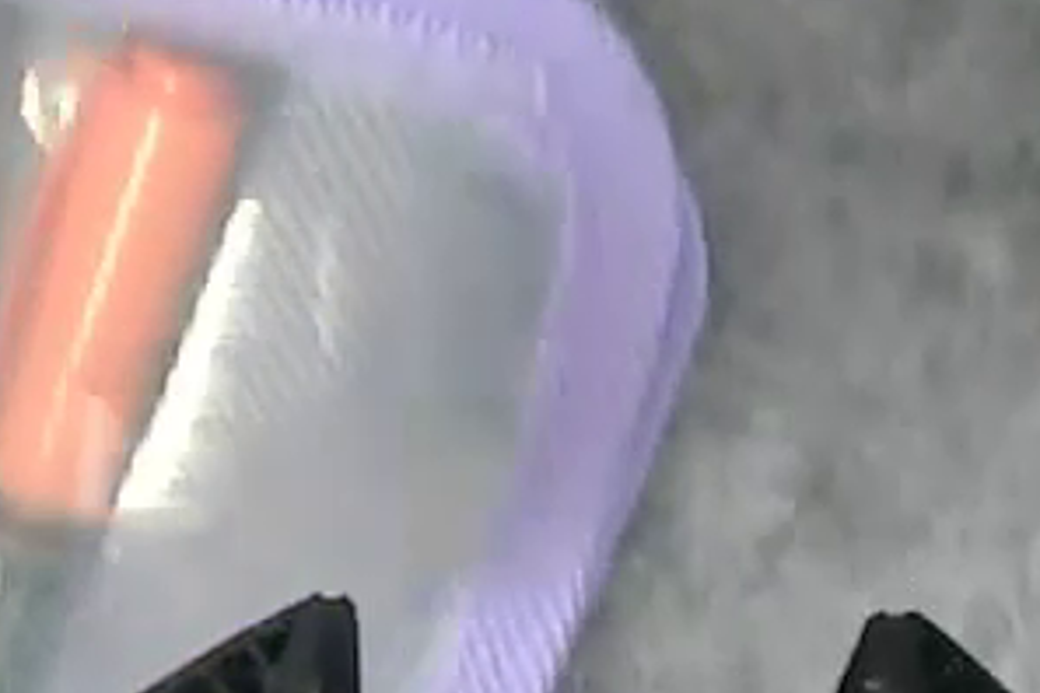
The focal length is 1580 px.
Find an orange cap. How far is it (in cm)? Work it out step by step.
Position in the image: (117, 260)
Opposite edges: (8, 255), (186, 317)
Size in the image = √((186 - 8)² + (317 - 255)²) = 188 px
Physical size ≈ 1.7 cm
Depth = focal length · physical size / size in the image = 1580 · 1.7 / 188 = 14.3 cm
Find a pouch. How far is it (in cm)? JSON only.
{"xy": [565, 470], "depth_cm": 15.8}
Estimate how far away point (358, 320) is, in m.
0.151
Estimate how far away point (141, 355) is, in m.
0.152
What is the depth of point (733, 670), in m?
0.170
